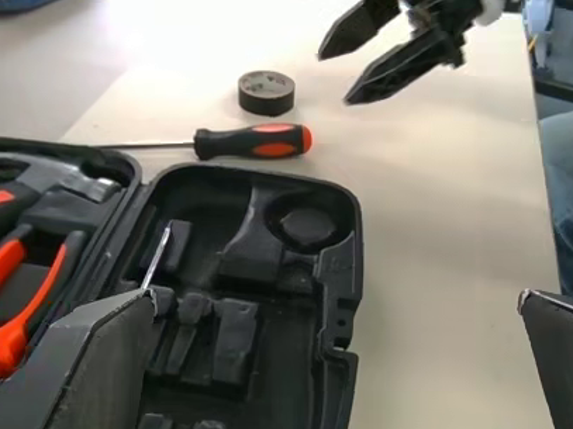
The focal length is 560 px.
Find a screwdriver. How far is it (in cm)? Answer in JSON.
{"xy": [265, 141], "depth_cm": 42.4}
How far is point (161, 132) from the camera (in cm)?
45.6
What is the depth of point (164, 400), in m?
0.272
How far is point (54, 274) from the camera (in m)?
0.299
